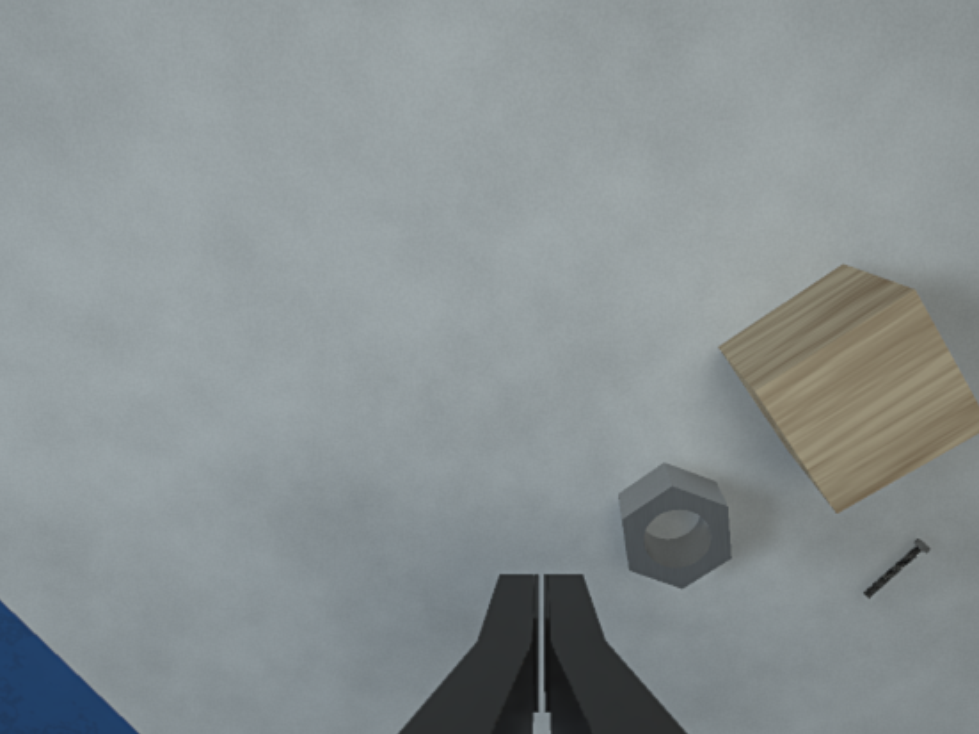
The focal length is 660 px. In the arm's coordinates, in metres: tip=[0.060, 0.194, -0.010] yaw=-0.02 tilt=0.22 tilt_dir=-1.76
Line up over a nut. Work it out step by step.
Nut: pixel (686, 548)
Where the gripper would land: (549, 463)
Error right in the image: about 0.046 m
Error up in the image: about -0.026 m
Image right, in the arm's axes = (cos(yaw), sin(yaw)) = (cos(-0.02), sin(-0.02)) = (1.000, -0.020)
Image up, in the arm's axes = (-sin(yaw), cos(yaw)) = (0.020, 1.000)
Move = error right * image right + error up * image up = 0.046 * (1.000, -0.020) + (-0.026) * (0.020, 1.000) = (0.045, -0.027) m
Target = tip + move = (0.060, 0.194) + (0.045, -0.027) = (0.105, 0.167) m
Length of the move = sqrt(0.045^2 + (-0.027)^2) = 0.052 m
Lined up already (within 0.02 m)? 0.052 >= 0.02, so no
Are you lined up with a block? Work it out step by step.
Block: pixel (855, 382)
Where the gripper would land: (549, 463)
Error right in the image: about 0.075 m
Error up in the image: about 0.042 m
Image right, in the arm's axes = (cos(yaw), sin(yaw)) = (cos(-0.02), sin(-0.02)) = (1.000, -0.020)
Image up, in the arm's axes = (-sin(yaw), cos(yaw)) = (0.020, 1.000)
Move = error right * image right + error up * image up = 0.075 * (1.000, -0.020) + 0.042 * (0.020, 1.000) = (0.076, 0.041) m
Target = tip + move = (0.060, 0.194) + (0.076, 0.041) = (0.136, 0.235) m
Length of the move = sqrt(0.076^2 + 0.041^2) = 0.086 m
Lined up (within 0.02 m)? 0.086 >= 0.02, so no
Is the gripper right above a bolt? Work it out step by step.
Bolt: pixel (896, 567)
Where the gripper would land: (549, 463)
Error right in the image: about 0.117 m
Error up in the image: about -0.036 m
Image right, in the arm's axes = (cos(yaw), sin(yaw)) = (cos(-0.02), sin(-0.02)) = (1.000, -0.020)
Image up, in the arm's axes = (-sin(yaw), cos(yaw)) = (0.020, 1.000)
Move = error right * image right + error up * image up = 0.117 * (1.000, -0.020) + (-0.036) * (0.020, 1.000) = (0.116, -0.038) m
Target = tip + move = (0.060, 0.194) + (0.116, -0.038) = (0.176, 0.156) m
Length of the move = sqrt(0.116^2 + (-0.038)^2) = 0.122 m
Lined up (within 0.02 m)? 0.122 >= 0.02, so no
